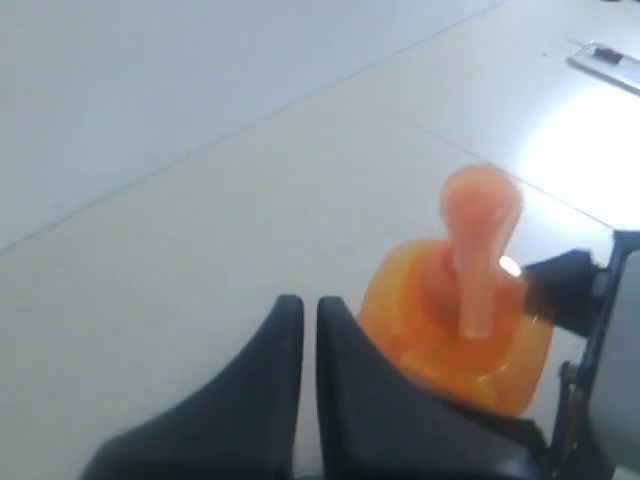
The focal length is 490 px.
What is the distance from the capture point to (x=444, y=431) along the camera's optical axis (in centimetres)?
6.2

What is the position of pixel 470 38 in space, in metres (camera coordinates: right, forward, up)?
(0.327, 1.064, 0.385)

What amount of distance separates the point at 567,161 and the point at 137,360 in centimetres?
65.8

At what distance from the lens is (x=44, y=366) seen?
40.0 cm

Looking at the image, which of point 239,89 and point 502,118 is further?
point 502,118

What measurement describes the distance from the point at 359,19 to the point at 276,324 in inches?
29.32

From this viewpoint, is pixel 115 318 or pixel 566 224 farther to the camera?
pixel 566 224

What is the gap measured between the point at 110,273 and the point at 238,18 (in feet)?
1.010

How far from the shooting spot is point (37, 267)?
468mm

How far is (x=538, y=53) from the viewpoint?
1.060 metres

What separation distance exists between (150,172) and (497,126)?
54.2cm

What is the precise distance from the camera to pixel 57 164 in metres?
0.466

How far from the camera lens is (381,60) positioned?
881 mm

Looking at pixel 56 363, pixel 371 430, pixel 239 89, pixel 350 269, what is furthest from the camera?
pixel 239 89

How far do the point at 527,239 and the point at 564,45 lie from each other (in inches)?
28.50

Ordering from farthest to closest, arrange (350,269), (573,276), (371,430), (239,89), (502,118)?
1. (502,118)
2. (239,89)
3. (350,269)
4. (573,276)
5. (371,430)

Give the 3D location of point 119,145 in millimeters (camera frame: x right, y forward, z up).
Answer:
(-207, 515, 75)

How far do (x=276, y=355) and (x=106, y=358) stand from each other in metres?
0.380

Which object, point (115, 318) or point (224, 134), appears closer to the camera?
point (115, 318)

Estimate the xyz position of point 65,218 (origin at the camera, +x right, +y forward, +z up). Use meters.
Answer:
(-0.261, 0.514, -0.001)

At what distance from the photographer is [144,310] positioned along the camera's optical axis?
451mm

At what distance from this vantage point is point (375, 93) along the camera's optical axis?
81.8cm

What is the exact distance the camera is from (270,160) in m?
0.641
